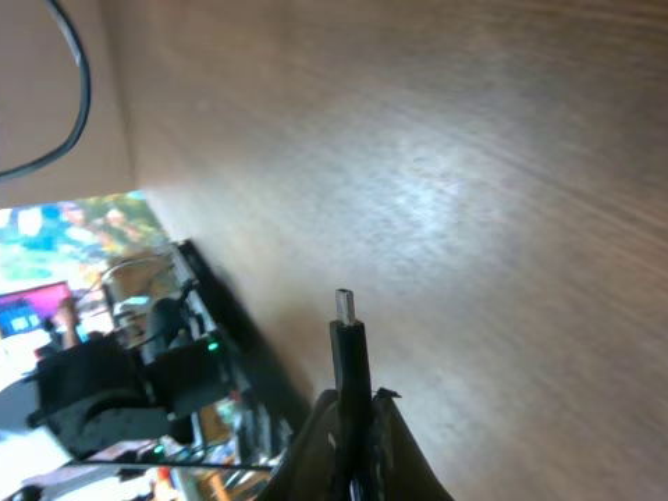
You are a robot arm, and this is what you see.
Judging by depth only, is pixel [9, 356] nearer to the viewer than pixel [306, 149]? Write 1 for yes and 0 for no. 0
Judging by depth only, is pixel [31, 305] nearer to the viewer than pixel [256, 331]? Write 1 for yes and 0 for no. 0
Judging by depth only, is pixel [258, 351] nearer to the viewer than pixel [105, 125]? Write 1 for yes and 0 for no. 1
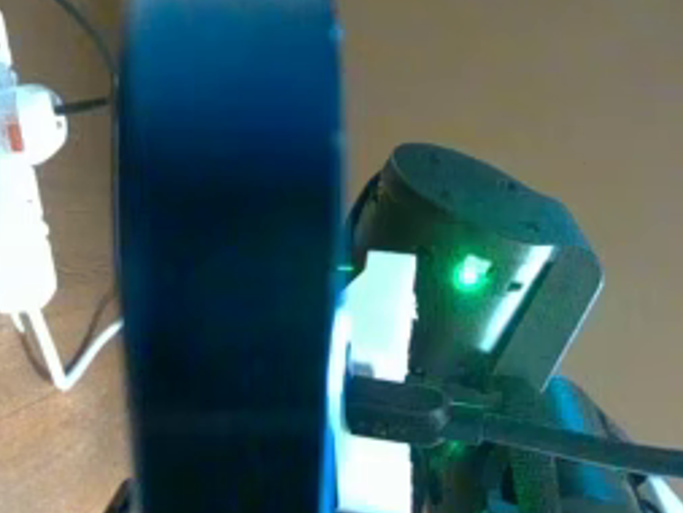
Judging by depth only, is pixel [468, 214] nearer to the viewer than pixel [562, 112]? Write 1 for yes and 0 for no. 1
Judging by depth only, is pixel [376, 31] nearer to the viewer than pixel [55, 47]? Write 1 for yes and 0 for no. 0
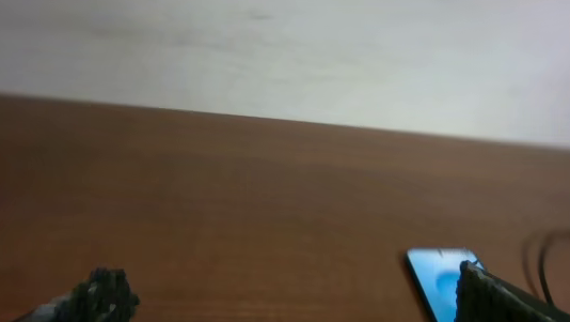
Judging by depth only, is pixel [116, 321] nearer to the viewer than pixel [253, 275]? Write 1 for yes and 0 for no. 1
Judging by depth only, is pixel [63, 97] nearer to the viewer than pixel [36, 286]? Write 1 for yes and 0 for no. 0
